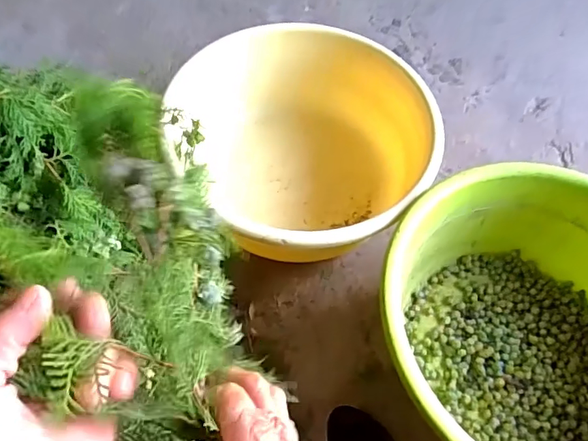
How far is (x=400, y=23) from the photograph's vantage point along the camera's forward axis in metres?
1.14

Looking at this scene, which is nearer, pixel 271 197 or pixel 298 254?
pixel 298 254

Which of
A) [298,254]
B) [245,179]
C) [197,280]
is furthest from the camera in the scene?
[245,179]

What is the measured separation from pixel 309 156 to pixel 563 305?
1.656 feet

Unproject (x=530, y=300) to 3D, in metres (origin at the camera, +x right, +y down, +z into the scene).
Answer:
(0.391, 0.132, 0.783)

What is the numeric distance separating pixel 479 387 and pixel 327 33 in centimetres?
63.3

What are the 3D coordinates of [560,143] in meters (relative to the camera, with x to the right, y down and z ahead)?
(0.550, -0.158, 0.978)

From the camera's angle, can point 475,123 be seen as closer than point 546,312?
No

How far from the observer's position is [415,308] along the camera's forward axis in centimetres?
77.4

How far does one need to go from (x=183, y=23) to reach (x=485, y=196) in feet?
2.56

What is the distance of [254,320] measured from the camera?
2.528 feet

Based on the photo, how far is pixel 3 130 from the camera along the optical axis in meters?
0.47

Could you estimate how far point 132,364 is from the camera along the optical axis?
0.26m

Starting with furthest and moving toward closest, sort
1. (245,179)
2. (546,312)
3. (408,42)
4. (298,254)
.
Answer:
1. (408,42)
2. (245,179)
3. (546,312)
4. (298,254)

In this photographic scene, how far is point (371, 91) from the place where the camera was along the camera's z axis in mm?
846

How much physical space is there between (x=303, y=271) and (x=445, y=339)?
25.5 cm

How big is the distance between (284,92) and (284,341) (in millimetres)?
444

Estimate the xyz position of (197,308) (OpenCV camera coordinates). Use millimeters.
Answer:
(-65, 59, 316)

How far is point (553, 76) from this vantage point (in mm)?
1080

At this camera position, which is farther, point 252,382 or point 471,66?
point 471,66

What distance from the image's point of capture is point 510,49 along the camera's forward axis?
1114 millimetres

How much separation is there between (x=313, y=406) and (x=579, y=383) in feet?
1.32

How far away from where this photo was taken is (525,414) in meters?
0.70
